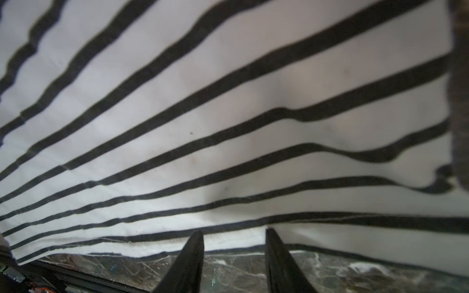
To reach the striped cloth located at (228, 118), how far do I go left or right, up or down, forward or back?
left: 0.003 metres, then up: 0.066 metres, then forward: 0.006 metres
